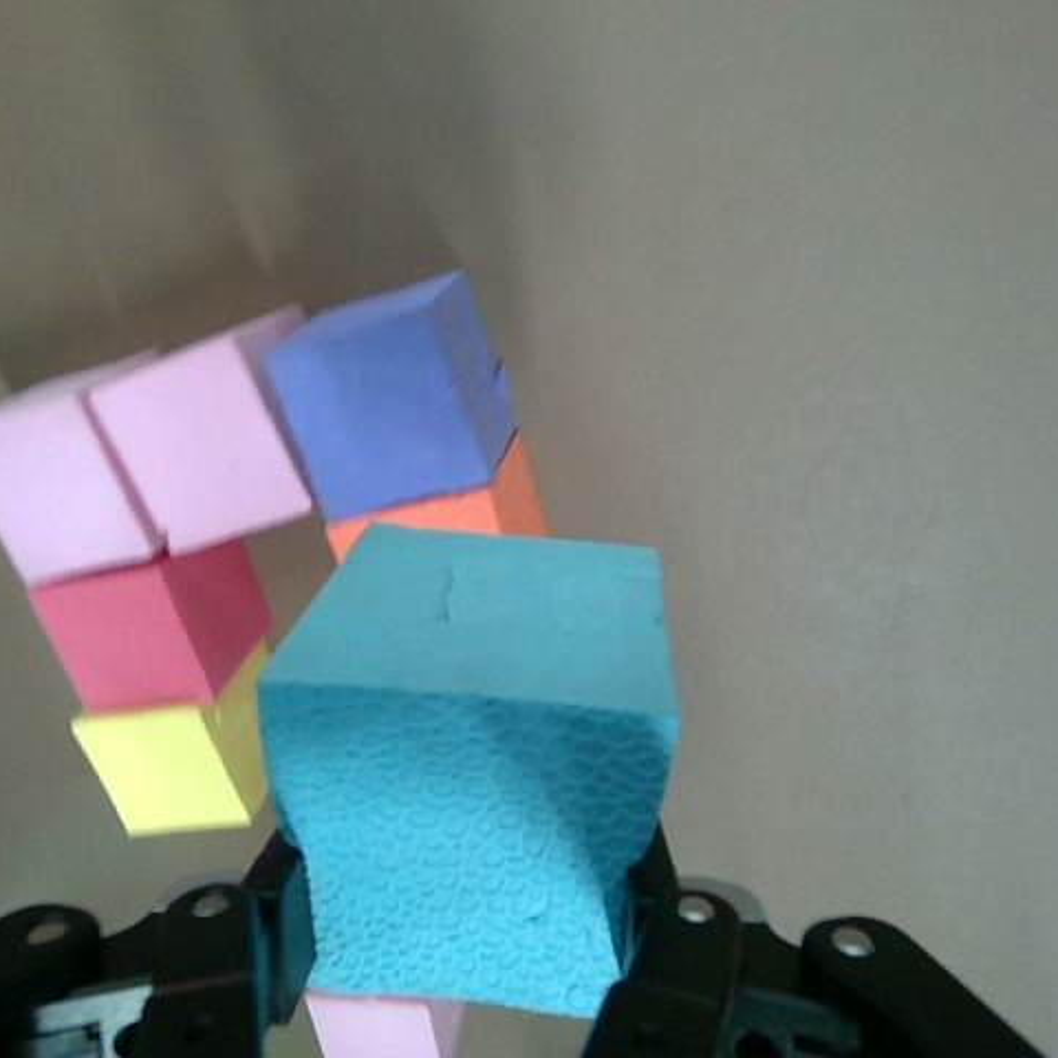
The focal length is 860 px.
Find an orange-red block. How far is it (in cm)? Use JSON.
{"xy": [505, 508], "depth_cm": 29.9}
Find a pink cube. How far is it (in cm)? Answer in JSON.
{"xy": [192, 424], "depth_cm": 28.5}
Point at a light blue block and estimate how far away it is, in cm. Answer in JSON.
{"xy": [470, 710], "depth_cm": 11.9}
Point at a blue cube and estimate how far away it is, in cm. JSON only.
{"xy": [393, 386], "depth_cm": 27.1}
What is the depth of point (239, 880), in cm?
12.3
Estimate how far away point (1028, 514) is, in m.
0.321
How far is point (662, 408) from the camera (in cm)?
32.2
